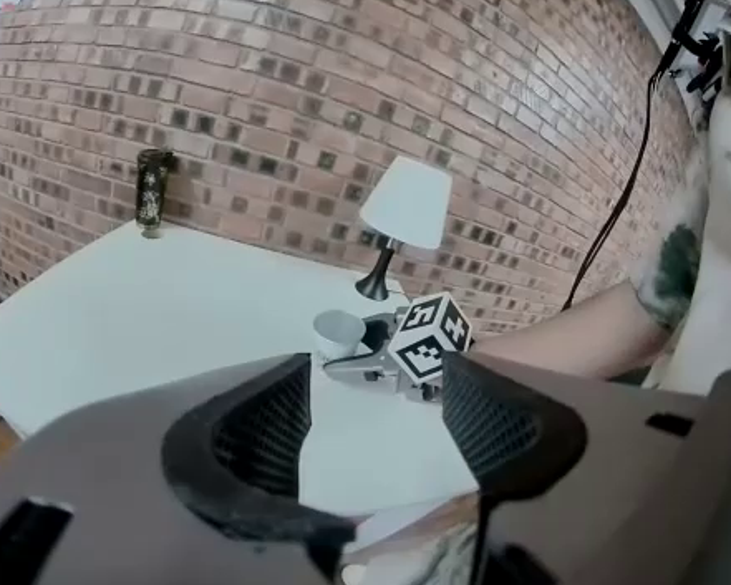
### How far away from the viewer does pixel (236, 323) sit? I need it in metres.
0.442 metres

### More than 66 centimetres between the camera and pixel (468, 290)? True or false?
True

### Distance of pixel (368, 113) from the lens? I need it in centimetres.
56.1 centimetres

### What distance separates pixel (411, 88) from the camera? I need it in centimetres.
53.7 centimetres

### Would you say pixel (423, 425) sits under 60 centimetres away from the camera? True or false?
True

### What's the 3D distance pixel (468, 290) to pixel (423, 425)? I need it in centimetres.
67.9 centimetres

